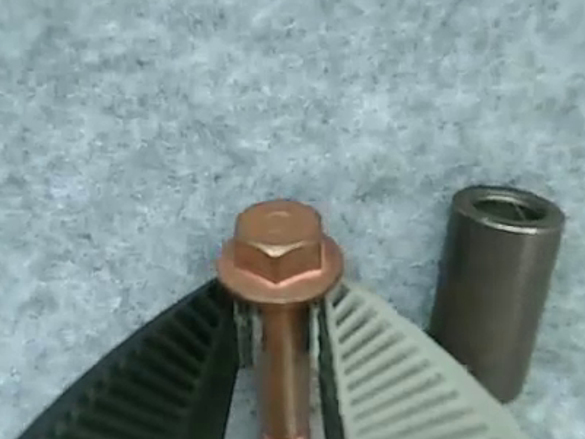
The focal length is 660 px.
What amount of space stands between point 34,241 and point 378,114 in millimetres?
69

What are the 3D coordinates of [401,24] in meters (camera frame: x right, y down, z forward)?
(0.018, -0.032, 0.106)

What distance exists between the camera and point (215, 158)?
0.117 m

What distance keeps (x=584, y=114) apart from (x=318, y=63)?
0.045 meters

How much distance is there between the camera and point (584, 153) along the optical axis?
0.113 metres

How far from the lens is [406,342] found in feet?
0.333

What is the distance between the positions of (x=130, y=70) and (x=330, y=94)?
0.113 ft

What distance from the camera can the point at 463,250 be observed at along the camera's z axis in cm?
11.1

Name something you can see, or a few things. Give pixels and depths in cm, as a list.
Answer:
- bolt (280, 343): 11.5 cm

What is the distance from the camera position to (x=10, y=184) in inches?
4.79

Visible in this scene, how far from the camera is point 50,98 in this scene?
0.114 m

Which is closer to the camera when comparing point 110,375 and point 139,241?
point 110,375

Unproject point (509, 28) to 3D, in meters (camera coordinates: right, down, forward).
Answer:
(0.035, -0.031, 0.105)

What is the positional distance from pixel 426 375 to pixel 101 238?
0.066m

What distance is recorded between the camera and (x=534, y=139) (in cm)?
11.2

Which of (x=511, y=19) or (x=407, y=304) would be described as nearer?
(x=511, y=19)

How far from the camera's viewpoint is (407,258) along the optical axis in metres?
0.123
